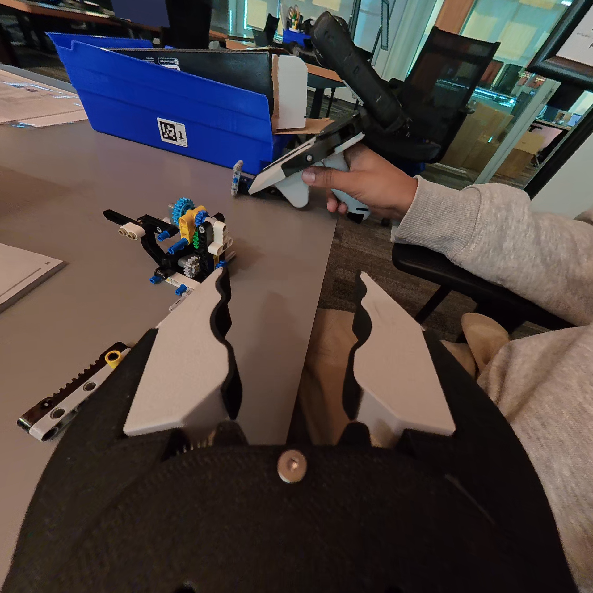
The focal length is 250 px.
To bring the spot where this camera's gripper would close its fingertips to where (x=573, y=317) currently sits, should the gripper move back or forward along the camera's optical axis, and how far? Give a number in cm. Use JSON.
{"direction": "forward", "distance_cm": 11.1}

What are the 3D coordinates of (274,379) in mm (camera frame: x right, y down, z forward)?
(-15, 56, 168)

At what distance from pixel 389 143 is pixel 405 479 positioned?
204.7 cm

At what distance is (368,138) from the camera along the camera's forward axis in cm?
174.4

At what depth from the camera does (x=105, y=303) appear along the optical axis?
182 millimetres

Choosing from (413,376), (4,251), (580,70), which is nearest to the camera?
(413,376)

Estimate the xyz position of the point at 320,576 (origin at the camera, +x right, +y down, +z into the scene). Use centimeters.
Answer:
(0.4, 4.2, 3.8)

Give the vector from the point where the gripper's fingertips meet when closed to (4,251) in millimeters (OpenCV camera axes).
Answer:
(-224, -20, 38)

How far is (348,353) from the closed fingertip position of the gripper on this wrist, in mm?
107

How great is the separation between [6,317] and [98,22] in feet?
8.468

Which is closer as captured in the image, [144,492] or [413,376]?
[144,492]

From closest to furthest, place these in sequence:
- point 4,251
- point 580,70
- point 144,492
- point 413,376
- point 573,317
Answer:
point 144,492, point 413,376, point 4,251, point 573,317, point 580,70

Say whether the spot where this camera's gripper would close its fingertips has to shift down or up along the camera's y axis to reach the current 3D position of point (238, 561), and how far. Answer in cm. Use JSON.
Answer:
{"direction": "down", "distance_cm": 5.6}

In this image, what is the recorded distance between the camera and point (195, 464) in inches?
1.97

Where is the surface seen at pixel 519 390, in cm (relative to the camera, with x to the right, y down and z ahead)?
(15.3, 6.4, 17.0)

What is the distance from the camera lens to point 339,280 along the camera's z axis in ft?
4.499

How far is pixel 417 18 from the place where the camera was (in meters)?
3.796

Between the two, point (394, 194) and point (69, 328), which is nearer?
point (69, 328)

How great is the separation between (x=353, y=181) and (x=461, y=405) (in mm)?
270

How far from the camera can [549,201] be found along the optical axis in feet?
6.555

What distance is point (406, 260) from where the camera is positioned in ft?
0.954

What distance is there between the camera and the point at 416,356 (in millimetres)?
80

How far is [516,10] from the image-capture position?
11.423ft

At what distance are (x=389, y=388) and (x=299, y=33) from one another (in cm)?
250.0

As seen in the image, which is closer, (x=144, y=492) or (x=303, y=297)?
(x=144, y=492)

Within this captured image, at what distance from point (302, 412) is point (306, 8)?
679.8cm

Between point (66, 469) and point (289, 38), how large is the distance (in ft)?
8.547
